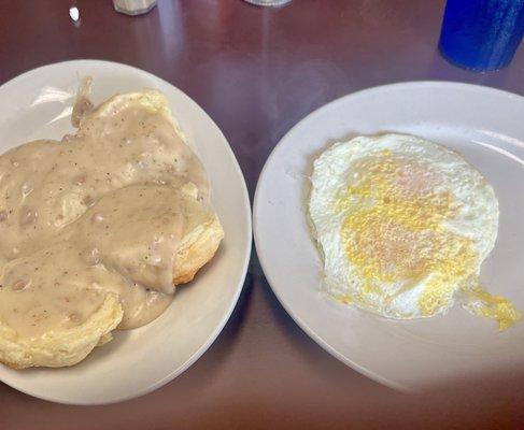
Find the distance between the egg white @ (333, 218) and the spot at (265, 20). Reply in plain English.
My estimate is 20.9 cm.

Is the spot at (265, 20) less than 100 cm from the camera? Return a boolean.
True

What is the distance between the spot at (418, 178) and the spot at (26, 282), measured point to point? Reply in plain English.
Around 26.0 cm, point to point.

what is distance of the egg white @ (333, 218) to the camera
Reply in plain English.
Roughly 56.9 cm.

